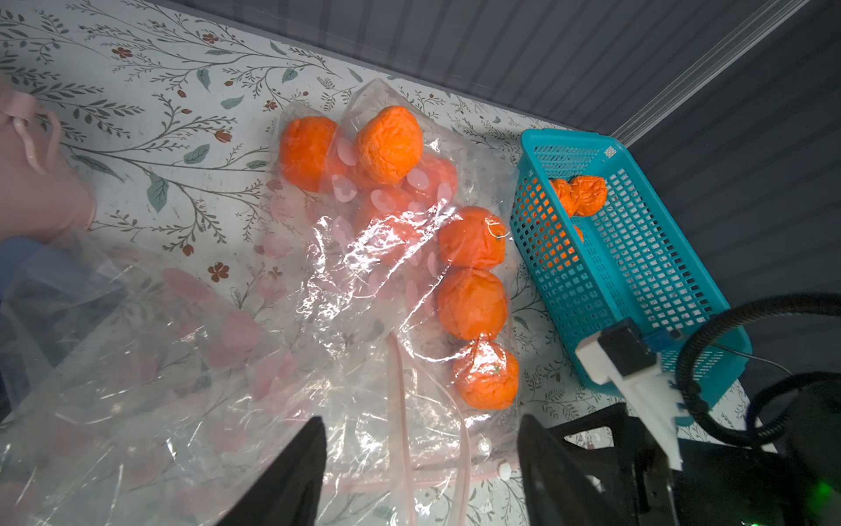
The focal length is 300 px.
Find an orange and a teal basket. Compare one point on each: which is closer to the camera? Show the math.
Orange: at (390, 139), depth ≈ 25.4 cm
Teal basket: at (635, 272), depth ≈ 49.5 cm
Compare the depths: 25.4 < 49.5
Closer: orange
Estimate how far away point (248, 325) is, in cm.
25.6
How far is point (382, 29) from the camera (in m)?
0.467
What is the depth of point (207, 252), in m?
0.268
